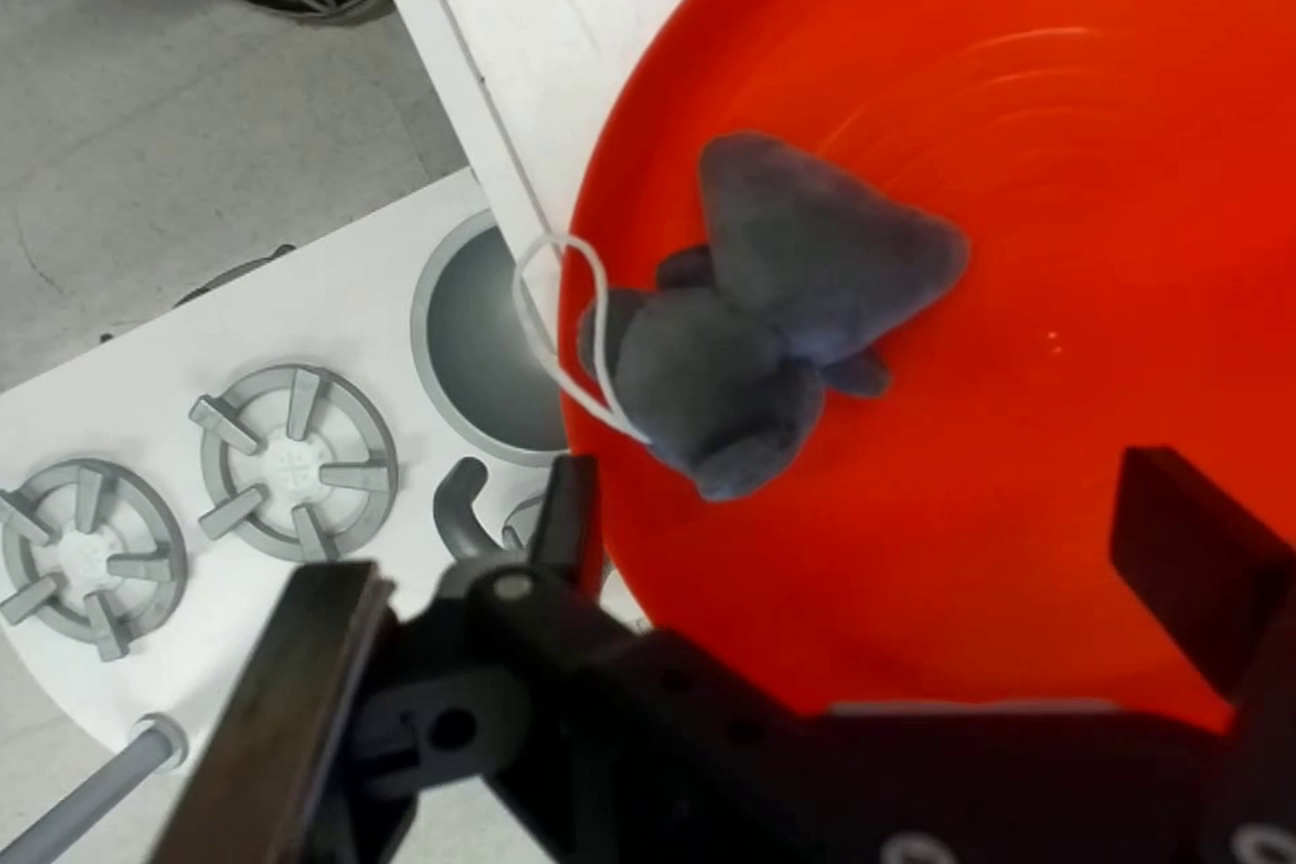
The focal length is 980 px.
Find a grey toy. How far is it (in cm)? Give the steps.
Location: (822, 262)
Edge pixels: (668, 465), (854, 178)
Size in pixels = sqrt((854 - 668)**2 + (465 - 178)**2) = 342 px
True size ~ 5.9 cm
Depth = focal length * true size / size in pixels = 980 * 5.9 / 342 = 16.9 cm
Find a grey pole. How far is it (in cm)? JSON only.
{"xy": [151, 755], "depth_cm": 67.1}
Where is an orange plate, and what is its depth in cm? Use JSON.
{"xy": [1200, 95], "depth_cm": 17.5}
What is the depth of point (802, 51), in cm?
18.5
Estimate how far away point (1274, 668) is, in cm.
9.3
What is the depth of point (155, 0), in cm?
102.2
